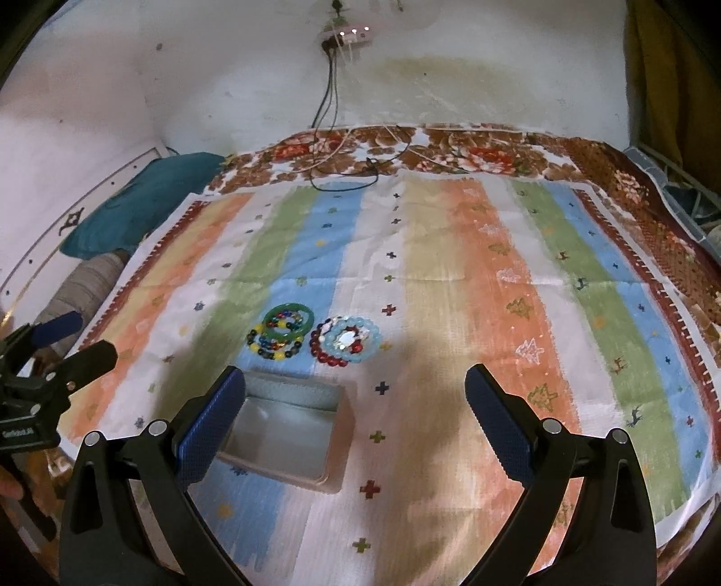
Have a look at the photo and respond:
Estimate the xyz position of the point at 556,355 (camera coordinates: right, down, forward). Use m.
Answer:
(0.249, 0.077, 0.280)

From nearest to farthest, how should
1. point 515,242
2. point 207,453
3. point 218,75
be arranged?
point 207,453 < point 515,242 < point 218,75

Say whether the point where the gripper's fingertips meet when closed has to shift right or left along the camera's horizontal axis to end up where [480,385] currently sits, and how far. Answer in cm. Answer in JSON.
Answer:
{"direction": "right", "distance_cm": 4.6}

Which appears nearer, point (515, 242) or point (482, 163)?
point (515, 242)

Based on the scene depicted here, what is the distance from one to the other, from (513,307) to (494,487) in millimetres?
239

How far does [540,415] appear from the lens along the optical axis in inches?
9.13

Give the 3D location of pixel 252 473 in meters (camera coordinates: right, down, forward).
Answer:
(-0.111, 0.186, 0.229)

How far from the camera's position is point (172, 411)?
0.28 m

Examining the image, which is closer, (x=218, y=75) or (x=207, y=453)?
(x=207, y=453)

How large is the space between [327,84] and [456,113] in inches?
18.03

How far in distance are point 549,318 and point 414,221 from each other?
307 millimetres

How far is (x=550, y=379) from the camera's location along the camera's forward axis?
26.0 centimetres

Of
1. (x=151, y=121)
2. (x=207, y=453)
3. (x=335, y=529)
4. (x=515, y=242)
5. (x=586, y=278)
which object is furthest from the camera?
(x=151, y=121)

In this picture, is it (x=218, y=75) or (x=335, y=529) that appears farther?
(x=218, y=75)

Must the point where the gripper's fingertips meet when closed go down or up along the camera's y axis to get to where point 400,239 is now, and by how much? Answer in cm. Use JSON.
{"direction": "up", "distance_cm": 13.4}

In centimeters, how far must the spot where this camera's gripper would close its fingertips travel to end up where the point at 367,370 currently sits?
18.8

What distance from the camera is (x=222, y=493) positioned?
20.8 centimetres

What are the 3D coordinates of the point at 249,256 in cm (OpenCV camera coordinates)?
(-21.6, -7.6, 51.3)

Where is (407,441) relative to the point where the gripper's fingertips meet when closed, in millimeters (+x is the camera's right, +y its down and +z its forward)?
(46, 107, 114)

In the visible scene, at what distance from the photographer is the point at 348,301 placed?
1.285ft

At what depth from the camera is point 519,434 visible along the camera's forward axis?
0.06 metres

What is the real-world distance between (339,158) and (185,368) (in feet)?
2.44

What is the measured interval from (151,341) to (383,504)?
1.439ft

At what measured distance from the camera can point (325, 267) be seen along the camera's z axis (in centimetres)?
45.2

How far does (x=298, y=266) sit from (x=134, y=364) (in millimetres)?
343

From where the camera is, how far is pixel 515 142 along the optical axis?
2.354 ft

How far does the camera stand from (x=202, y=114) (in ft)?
2.79
